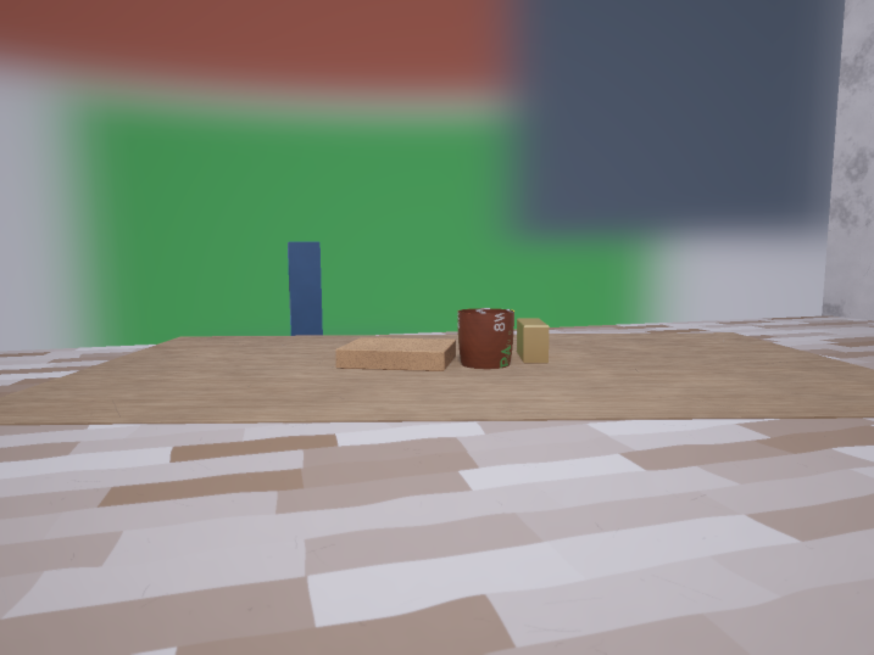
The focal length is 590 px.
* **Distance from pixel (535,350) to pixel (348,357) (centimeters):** 16.9
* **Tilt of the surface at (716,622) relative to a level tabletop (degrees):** 0
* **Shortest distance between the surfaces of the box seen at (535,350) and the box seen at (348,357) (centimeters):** 6.1
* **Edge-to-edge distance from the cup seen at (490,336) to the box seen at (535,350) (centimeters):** 1.0
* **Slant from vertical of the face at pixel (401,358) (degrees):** 0
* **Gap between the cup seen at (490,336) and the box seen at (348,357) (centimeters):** 0.8
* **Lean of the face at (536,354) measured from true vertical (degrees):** 0
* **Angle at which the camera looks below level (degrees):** 7
